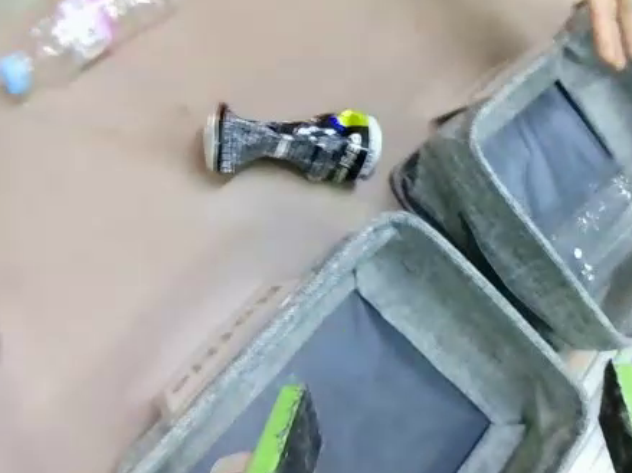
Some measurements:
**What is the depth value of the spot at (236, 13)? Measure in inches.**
17.7 inches

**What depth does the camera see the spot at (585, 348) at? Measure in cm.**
37.1 centimetres

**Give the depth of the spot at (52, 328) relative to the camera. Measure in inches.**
13.3 inches

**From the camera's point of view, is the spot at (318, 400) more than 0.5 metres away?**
no

